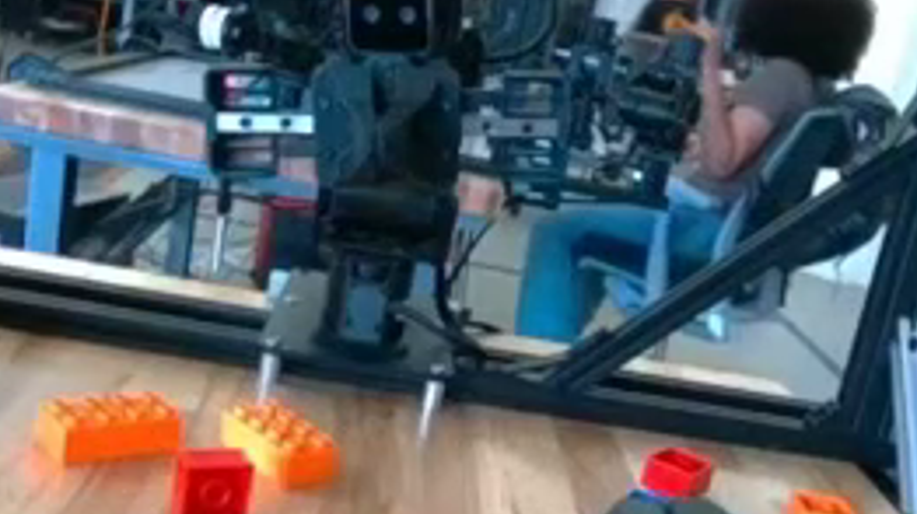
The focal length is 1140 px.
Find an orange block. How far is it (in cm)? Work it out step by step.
Position in the image: (117, 424)
Opposite edges: (36, 432), (179, 425)
Size in the image = √((179 − 36)² + (432 − 425)²) = 143 px
Actual size ≈ 6.9 cm
Depth = focal length × actual size ÷ size in the image = 1140 × 6.9 ÷ 143 = 55.0 cm
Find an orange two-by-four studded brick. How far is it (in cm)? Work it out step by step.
Position in the image: (285, 449)
Opposite edges: (232, 411), (334, 478)
Size in the image = √((334 − 232)² + (478 − 411)²) = 122 px
Actual size ≈ 6.7 cm
Depth = focal length × actual size ÷ size in the image = 1140 × 6.7 ÷ 122 = 62.6 cm
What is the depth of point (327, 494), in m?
0.590
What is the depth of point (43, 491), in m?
0.530
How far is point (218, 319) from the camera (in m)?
0.792
